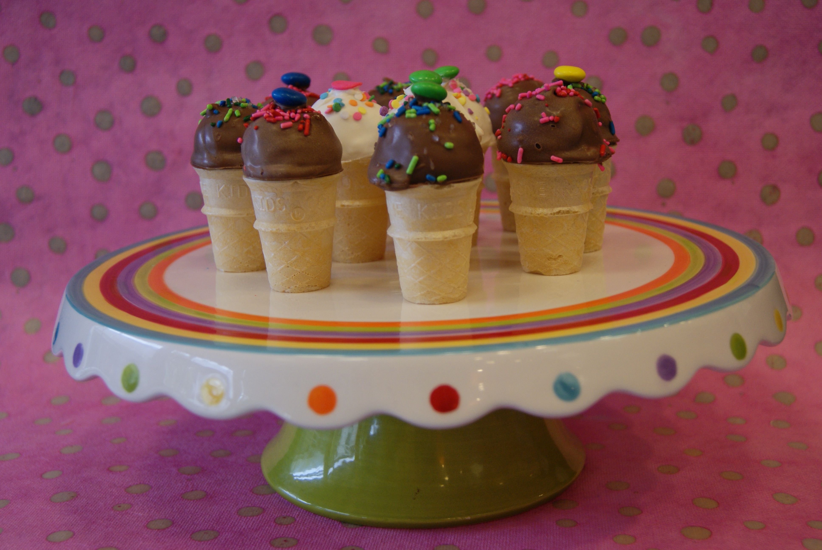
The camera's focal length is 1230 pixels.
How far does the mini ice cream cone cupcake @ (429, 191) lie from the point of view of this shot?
Approximately 44.0 cm.
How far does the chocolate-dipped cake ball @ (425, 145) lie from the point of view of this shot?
Approximately 43.7 cm.
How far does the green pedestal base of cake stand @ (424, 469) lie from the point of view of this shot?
Approximately 50.7 cm.
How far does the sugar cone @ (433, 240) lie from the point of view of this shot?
Approximately 45.1 cm.
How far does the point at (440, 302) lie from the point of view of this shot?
Approximately 46.3 cm.
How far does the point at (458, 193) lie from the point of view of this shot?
Approximately 44.7 cm.
